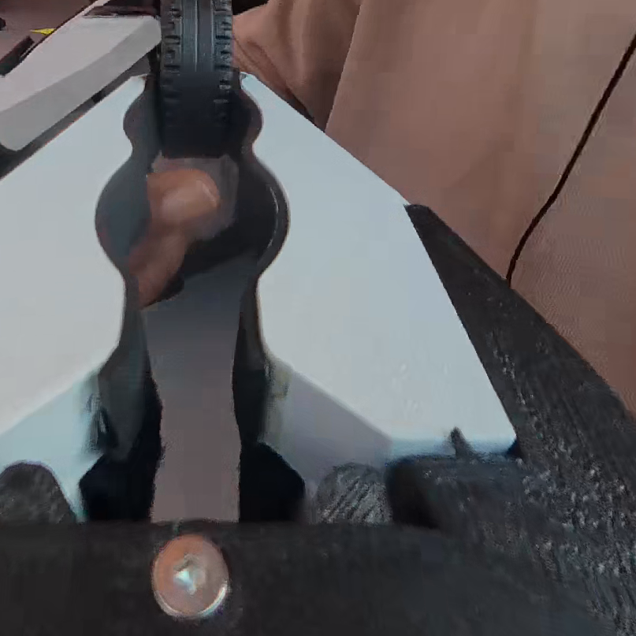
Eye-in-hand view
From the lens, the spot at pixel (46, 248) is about 0.08 meters away.
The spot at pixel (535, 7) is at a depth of 0.24 meters.
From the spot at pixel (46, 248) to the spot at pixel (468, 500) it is 0.06 meters.
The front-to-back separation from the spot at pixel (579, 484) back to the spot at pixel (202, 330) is 0.27 meters.
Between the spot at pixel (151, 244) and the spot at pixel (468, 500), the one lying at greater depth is the spot at pixel (151, 244).
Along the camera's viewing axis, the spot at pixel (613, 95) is 0.22 meters out.
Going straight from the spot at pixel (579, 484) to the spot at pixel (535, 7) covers 0.22 meters.
